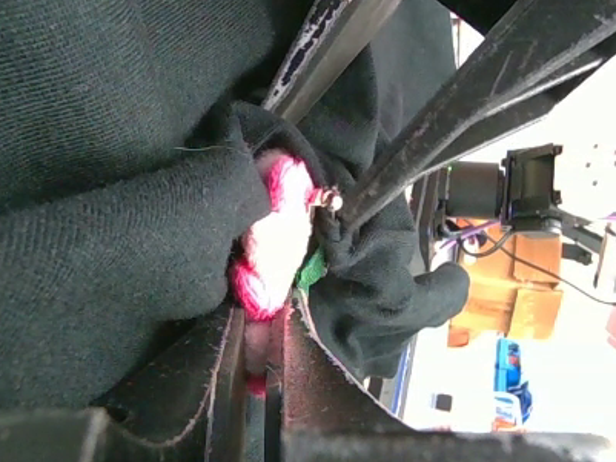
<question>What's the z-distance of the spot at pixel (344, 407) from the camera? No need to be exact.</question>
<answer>~3 inches.</answer>
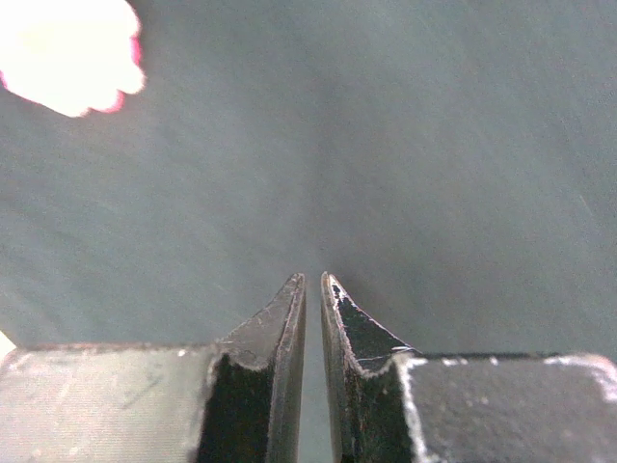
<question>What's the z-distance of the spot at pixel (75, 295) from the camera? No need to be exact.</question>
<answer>~8 inches.</answer>
